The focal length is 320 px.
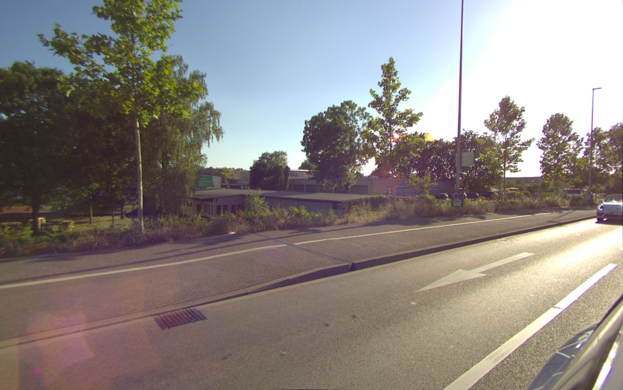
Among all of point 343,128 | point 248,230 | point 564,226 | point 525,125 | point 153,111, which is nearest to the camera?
point 153,111

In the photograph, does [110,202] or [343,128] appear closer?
[110,202]

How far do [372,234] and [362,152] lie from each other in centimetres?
824

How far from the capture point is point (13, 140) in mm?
25188

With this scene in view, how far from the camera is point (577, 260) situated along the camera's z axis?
22.6ft

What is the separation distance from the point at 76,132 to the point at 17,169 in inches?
316

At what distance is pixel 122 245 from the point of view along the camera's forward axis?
761cm

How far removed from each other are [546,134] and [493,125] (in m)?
11.8

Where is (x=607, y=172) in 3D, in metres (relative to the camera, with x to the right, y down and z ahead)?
(35.24, -2.15, 37.80)

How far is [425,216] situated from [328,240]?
26.4ft

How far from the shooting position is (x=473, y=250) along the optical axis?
315 inches

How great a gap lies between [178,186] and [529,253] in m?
29.9

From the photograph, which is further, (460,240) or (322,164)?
(322,164)

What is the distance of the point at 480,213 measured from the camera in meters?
17.2

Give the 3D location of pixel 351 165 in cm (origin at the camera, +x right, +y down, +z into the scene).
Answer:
(676, -380, 4916)

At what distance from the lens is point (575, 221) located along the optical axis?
15316mm

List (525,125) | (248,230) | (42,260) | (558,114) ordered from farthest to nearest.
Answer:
(558,114) → (525,125) → (248,230) → (42,260)

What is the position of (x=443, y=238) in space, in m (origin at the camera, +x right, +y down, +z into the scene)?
(3.80, 1.26, 9.03)

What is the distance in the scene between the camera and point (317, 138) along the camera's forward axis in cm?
4292

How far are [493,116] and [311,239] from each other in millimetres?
23048

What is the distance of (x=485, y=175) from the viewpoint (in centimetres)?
7103

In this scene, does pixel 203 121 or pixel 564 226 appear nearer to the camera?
pixel 564 226

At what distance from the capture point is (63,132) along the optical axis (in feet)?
90.8
